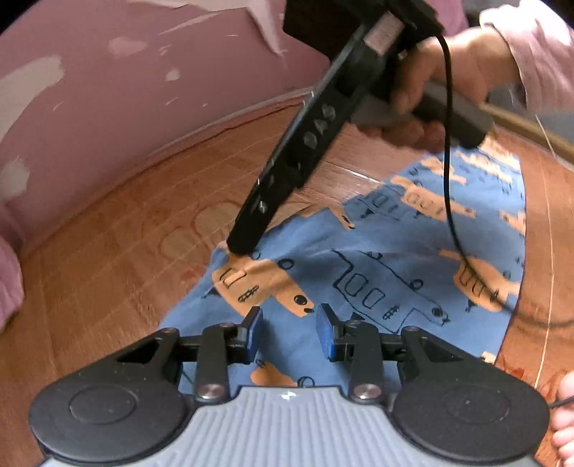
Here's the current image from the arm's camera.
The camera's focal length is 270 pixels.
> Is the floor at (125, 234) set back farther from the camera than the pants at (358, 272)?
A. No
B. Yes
B. Yes
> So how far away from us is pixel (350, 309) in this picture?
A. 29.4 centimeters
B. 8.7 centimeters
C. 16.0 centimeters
C. 16.0 centimeters
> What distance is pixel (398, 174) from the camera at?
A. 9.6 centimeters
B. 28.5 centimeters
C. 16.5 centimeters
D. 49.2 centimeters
B. 28.5 centimeters
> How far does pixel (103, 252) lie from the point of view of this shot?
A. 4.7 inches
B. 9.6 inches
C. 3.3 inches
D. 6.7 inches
B. 9.6 inches
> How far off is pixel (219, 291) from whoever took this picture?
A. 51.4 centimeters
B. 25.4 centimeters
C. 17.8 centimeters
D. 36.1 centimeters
C. 17.8 centimeters
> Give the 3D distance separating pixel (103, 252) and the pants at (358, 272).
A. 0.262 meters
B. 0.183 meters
A. 0.262 meters
